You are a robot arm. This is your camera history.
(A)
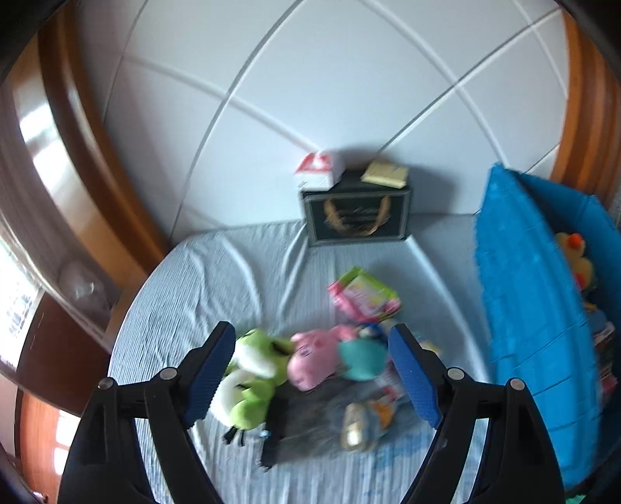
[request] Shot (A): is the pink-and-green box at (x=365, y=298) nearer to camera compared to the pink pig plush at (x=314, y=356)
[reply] no
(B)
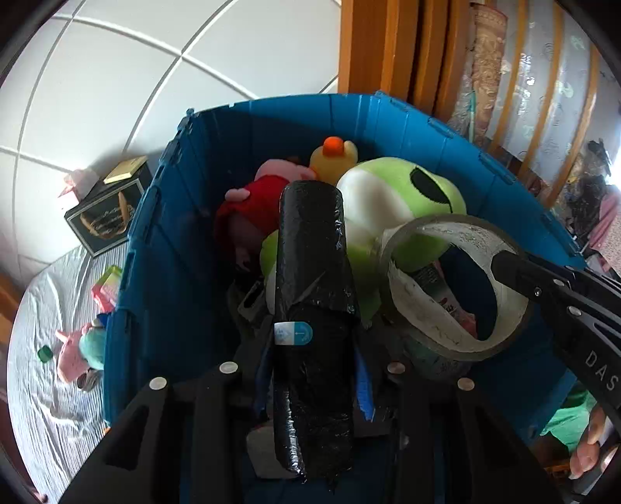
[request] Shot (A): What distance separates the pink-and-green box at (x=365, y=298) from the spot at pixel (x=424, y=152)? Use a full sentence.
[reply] A string stretched from the pink-and-green box at (x=365, y=298) to the spot at pixel (x=424, y=152) would measure 451 millimetres.
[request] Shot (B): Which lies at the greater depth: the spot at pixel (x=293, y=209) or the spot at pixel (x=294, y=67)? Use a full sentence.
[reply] Depth comparison of the spot at pixel (x=293, y=209) and the spot at pixel (x=294, y=67): the farther is the spot at pixel (x=294, y=67).
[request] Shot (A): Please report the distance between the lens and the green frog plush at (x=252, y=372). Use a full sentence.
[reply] The scene depth at the green frog plush at (x=252, y=372) is 383 millimetres.
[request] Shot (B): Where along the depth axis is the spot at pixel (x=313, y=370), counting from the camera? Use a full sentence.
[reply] The z-distance from the camera to the spot at pixel (x=313, y=370) is 89 millimetres.
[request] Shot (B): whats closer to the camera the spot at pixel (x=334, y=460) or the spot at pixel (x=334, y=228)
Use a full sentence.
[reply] Of the spot at pixel (x=334, y=460) and the spot at pixel (x=334, y=228), nearest the camera position is the spot at pixel (x=334, y=460).
